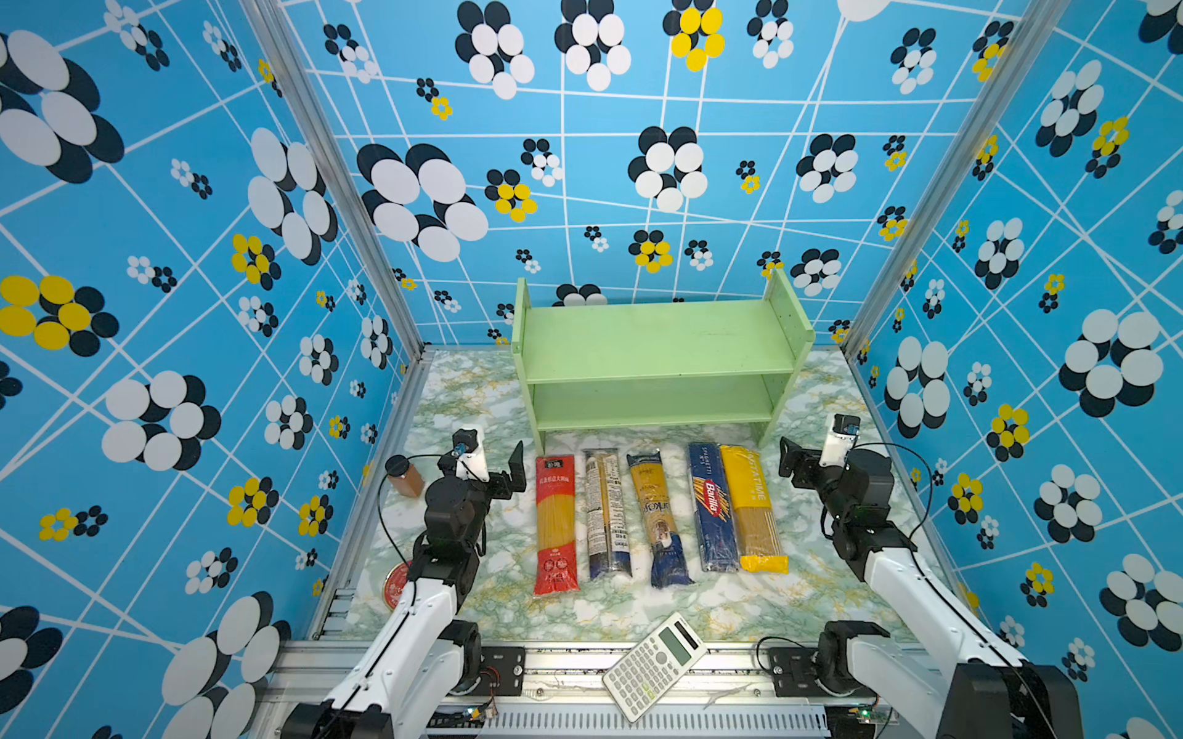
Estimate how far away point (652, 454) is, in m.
0.99
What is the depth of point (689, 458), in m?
0.99
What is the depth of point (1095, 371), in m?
0.65
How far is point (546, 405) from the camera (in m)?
0.94
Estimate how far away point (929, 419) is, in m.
0.97
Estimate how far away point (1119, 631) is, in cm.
61.4
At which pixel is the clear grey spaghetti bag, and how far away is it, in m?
(608, 535), 0.869 m
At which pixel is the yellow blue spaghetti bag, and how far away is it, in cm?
(668, 565), 82.6 cm
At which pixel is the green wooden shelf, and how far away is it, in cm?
(619, 371), 80.9 cm
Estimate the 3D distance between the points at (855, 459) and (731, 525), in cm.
30.6
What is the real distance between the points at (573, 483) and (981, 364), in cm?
80.9
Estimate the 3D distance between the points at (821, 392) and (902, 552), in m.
0.60
